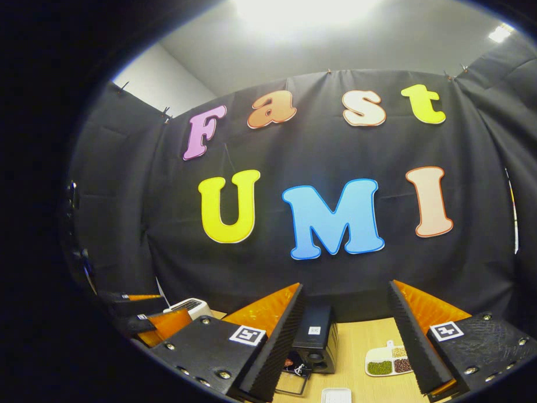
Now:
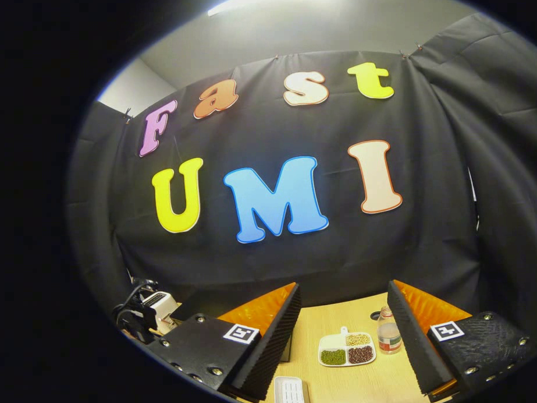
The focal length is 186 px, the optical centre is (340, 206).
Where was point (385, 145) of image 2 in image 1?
[440, 171]
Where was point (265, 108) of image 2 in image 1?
[323, 125]
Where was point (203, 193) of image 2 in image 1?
[259, 206]
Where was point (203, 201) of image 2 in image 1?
[258, 214]
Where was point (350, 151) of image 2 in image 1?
[408, 176]
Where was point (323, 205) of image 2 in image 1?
[380, 228]
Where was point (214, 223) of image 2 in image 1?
[267, 237]
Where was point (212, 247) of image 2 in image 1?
[261, 260]
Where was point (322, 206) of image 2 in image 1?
[379, 228]
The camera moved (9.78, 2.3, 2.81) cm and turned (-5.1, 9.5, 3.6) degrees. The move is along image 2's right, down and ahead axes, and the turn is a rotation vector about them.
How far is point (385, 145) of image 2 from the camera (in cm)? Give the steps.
Same point in image 1: (440, 171)
Lens distortion: too large to triangulate
Estimated depth ≈ 63.0 cm
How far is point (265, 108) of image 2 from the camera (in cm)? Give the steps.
Same point in image 1: (323, 125)
Lens distortion: too large to triangulate
Estimated depth ≈ 56.6 cm
